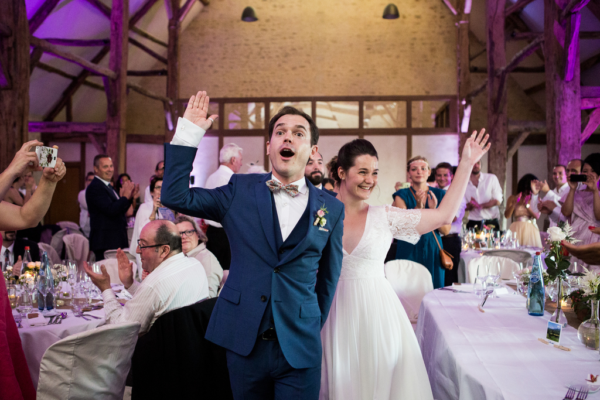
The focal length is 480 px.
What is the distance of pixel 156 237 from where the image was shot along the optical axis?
2.53 metres

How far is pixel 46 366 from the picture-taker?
75.3 inches

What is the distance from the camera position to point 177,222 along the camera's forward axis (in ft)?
11.4

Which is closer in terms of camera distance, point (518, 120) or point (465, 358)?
point (465, 358)

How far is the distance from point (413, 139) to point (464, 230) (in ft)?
15.7

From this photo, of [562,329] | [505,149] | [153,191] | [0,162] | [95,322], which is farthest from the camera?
[505,149]

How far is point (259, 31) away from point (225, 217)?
11284mm

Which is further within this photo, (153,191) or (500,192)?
(500,192)

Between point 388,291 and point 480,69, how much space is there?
389 inches

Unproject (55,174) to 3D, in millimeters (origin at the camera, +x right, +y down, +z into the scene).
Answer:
(-1051, -111, 2057)

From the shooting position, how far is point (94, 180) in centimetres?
493

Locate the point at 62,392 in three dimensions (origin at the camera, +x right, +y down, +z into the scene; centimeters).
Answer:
(-98, 79, 196)

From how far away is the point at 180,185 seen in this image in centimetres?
142

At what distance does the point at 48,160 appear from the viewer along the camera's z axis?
1990 millimetres

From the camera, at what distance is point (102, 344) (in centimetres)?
201

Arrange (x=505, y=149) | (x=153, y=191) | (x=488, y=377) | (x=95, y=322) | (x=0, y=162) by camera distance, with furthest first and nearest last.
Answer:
(x=505, y=149) > (x=0, y=162) > (x=153, y=191) > (x=95, y=322) > (x=488, y=377)

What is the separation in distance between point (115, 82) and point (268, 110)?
3.72m

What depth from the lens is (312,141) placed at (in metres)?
1.73

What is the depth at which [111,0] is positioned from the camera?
32.0 feet

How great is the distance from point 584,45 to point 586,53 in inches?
13.6

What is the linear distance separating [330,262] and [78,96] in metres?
11.6

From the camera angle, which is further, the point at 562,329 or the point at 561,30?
the point at 561,30

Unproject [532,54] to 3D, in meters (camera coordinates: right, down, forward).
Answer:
(5.46, -3.42, 11.20)
